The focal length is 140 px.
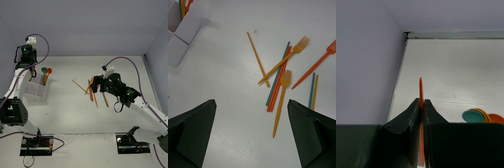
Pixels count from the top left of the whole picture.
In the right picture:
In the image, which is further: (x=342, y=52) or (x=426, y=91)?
(x=426, y=91)

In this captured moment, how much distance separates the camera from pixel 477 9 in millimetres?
361

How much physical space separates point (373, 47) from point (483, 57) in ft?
1.059

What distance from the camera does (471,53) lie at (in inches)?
16.40

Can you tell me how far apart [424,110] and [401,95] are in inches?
13.92

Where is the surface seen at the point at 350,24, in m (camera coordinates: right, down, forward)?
(-0.160, -0.137, 0.324)

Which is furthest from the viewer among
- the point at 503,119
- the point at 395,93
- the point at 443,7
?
the point at 395,93

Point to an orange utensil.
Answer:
(420, 87)

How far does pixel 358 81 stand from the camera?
0.363 m

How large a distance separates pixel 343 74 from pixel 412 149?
0.313 meters

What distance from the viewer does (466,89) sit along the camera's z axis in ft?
1.276

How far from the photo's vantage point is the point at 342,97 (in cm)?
32.3

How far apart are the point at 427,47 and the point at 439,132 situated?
465 millimetres

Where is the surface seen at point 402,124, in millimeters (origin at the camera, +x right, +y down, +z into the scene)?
(-10, 23, 80)

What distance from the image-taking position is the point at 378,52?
1.381 feet

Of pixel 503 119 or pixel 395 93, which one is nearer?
pixel 503 119

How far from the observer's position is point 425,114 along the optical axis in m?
0.097

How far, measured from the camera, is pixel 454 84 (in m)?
0.406
